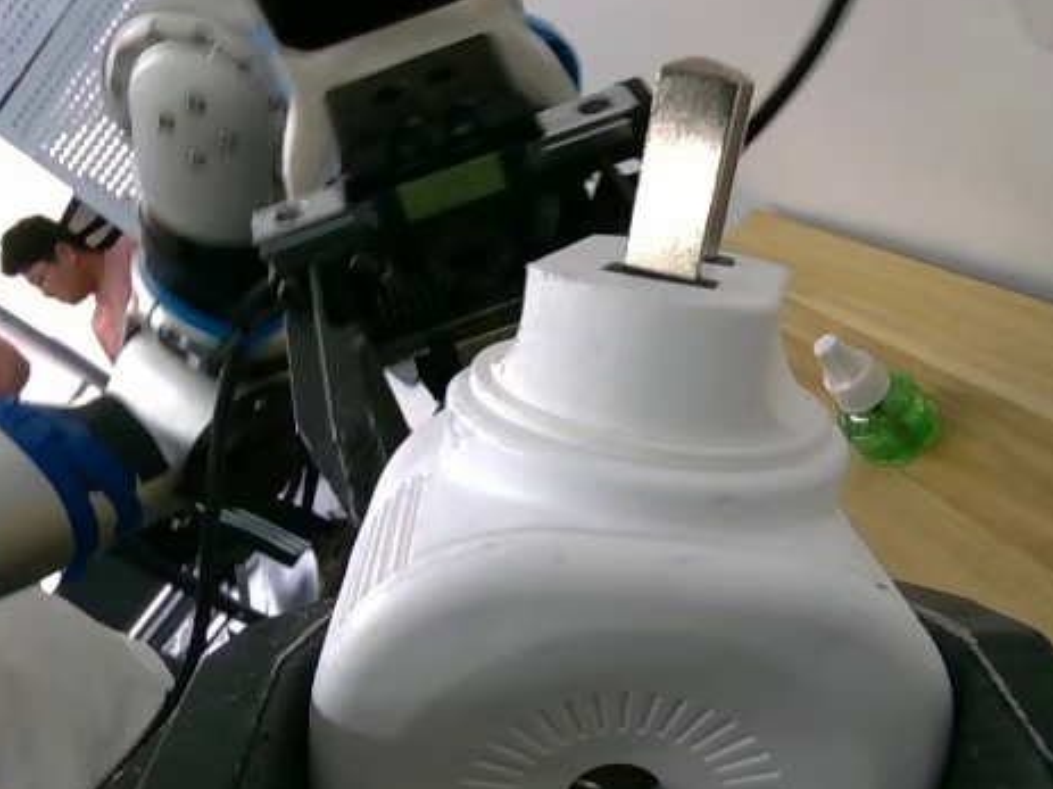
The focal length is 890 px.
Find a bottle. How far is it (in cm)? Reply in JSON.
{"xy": [890, 419], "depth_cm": 46.4}
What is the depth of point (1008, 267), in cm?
50.0
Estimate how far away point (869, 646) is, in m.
0.07
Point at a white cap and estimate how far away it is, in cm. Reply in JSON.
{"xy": [853, 378], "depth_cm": 44.2}
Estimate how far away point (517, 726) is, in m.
0.07
